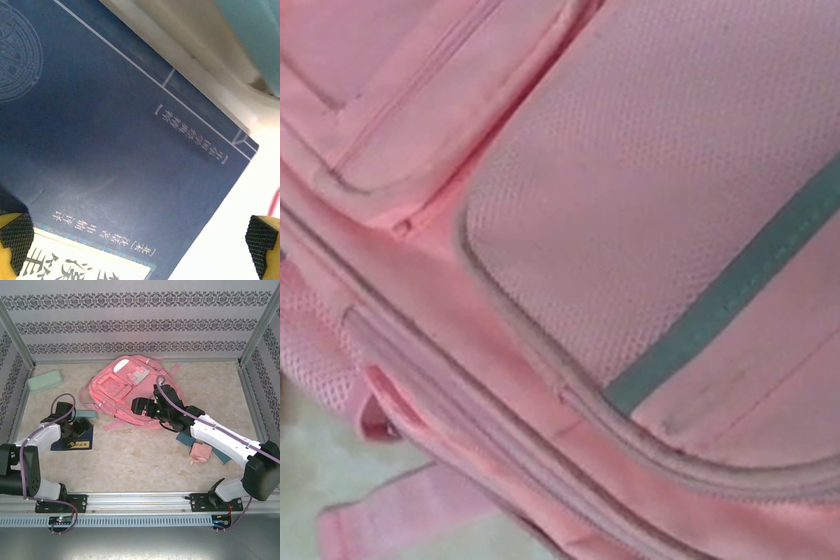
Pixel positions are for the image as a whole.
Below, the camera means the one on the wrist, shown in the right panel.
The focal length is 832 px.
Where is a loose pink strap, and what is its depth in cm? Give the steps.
Location: (409, 510)
Edges: (388, 481), (414, 543)
Size in the image = sqrt((414 - 388)^2 + (543 - 481)^2) = 67 px
True size: about 2.7 cm
Distance from the camera = focal length * true size / size in the image = 832 * 2.7 / 67 = 33.5 cm
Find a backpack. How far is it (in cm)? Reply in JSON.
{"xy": [704, 215], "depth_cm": 20.8}
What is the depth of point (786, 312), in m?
0.189
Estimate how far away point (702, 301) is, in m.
0.200
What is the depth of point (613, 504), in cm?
21.3
